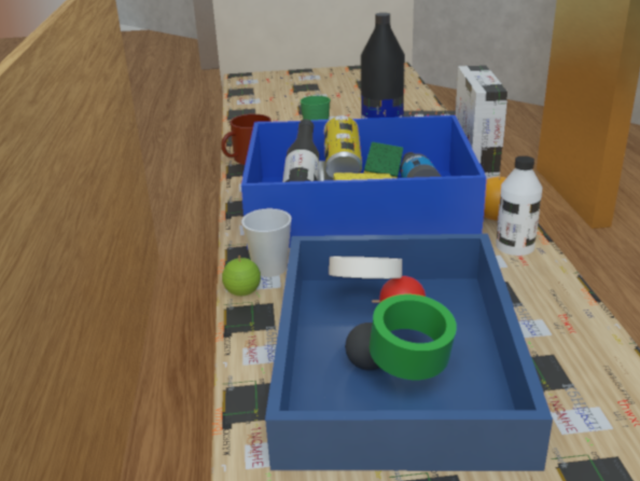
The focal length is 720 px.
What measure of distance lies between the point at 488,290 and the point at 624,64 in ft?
5.059

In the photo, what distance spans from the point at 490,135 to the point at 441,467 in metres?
0.718

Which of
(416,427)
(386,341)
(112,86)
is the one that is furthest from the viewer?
(112,86)

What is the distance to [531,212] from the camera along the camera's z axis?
1.141 metres

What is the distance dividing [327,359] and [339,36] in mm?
1419

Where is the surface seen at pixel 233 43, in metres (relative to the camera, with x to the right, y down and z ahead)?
(-0.257, -0.583, 2.122)

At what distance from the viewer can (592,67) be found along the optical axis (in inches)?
95.03

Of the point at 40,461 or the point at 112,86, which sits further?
the point at 112,86

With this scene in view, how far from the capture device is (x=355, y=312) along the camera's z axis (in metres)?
1.047

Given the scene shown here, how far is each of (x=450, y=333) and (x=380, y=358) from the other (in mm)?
87

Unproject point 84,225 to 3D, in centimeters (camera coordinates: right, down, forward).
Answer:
(-48.3, -3.0, 147.2)

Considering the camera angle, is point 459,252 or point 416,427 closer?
point 416,427

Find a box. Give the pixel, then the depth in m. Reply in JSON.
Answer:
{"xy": [482, 114], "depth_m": 1.298}

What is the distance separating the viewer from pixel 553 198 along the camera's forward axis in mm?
2740

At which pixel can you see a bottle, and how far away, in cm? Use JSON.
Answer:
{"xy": [519, 209], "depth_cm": 113.6}

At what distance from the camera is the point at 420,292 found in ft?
3.224

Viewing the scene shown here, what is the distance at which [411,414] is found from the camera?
756 mm

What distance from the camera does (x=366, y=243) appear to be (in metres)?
1.090

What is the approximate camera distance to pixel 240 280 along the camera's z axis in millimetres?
1067
